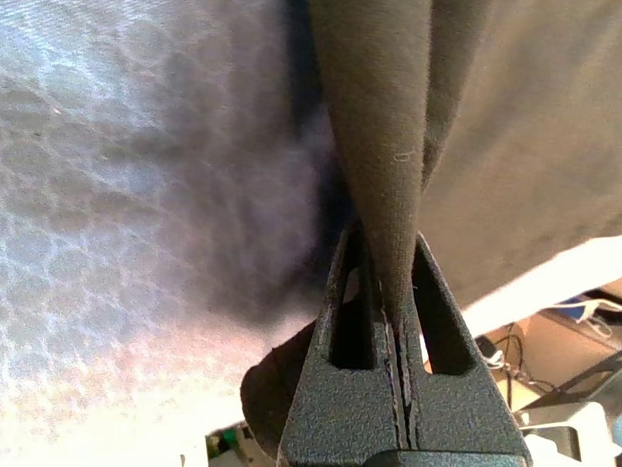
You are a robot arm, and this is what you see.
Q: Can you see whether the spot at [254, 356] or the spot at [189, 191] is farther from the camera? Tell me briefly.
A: The spot at [254, 356] is more distant.
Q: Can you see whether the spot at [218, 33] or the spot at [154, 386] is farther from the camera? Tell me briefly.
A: The spot at [154, 386] is more distant.
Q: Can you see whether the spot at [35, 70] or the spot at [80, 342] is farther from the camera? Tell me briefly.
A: The spot at [80, 342] is more distant.
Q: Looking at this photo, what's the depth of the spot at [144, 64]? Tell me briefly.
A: The spot at [144, 64] sits about 8.7 cm away.
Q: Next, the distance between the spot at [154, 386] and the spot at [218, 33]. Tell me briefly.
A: Close to 8.6 cm.
